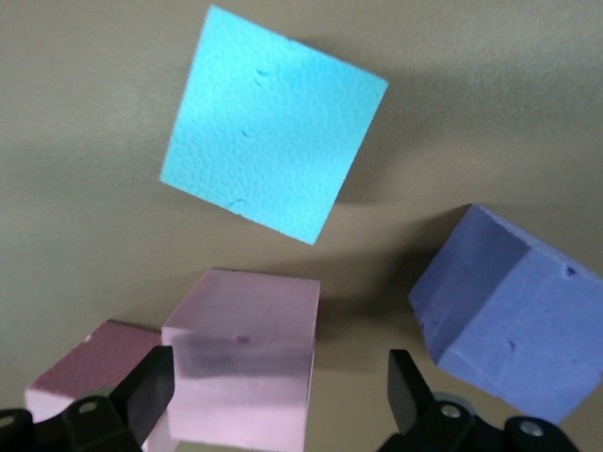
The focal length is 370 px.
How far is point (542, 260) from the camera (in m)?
0.13
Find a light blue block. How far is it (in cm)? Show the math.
Location: (273, 132)
Opposite edges: (183, 92), (351, 164)
Size in the image = sqrt((351 - 183)**2 + (164 - 92)**2) = 183 px
Actual size ~ 5.9 cm
Distance = focal length * actual size / size in the image = 370 * 5.9 / 183 = 11.9 cm
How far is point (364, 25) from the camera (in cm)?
16.0
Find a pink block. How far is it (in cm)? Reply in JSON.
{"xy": [247, 353], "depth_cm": 14.8}
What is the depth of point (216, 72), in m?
0.12
